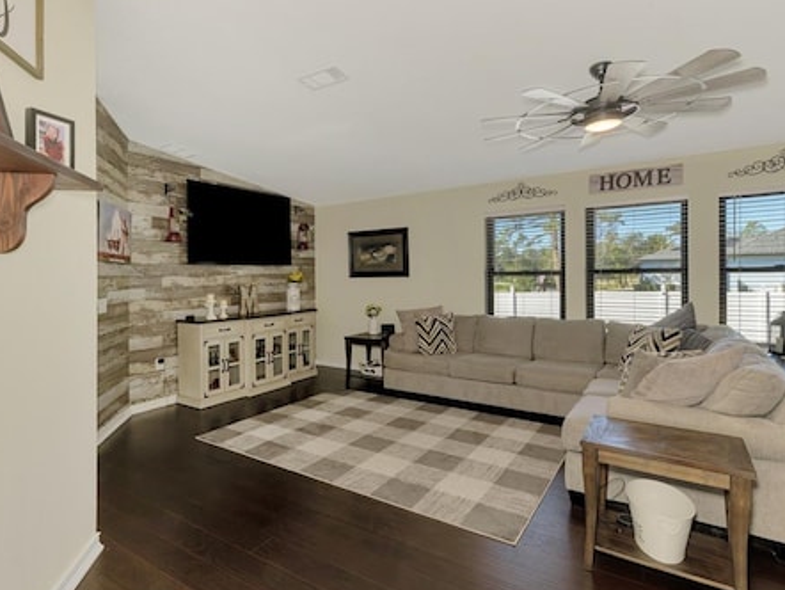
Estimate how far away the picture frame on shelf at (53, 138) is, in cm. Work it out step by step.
Edge pixels: (27, 108), (73, 168)
Real size ~ 30.7 cm
Size in pixels = sqrt((73 - 27)**2 + (168 - 108)**2) = 76 px
Focal length ~ 440 px
Depth = focal length * real size / size in pixels = 440 * 30.7 / 76 = 177.7 cm
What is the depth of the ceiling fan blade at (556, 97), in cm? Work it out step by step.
Edge pixels: (524, 92), (582, 105)
Real size ~ 31.7 cm
Size in pixels = sqrt((582 - 524)**2 + (105 - 92)**2) = 59 px
Depth = focal length * real size / size in pixels = 440 * 31.7 / 59 = 236.4 cm
